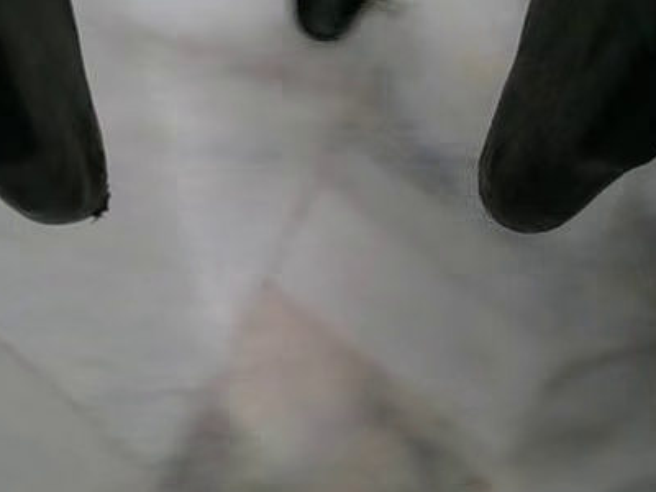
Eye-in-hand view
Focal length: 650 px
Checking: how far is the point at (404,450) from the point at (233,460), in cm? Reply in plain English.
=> A string stretched from the point at (404,450) to the point at (233,460) would measure 16.9 cm.
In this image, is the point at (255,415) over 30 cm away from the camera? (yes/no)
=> yes
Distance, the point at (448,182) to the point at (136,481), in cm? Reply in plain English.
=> Between the point at (448,182) and the point at (136,481), the distance is 42.2 cm.
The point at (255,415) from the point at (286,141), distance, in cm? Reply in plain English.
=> Between the point at (255,415) and the point at (286,141), the distance is 26.5 cm.
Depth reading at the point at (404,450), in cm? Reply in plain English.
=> Looking through the camera, the point at (404,450) is about 65.6 cm away.
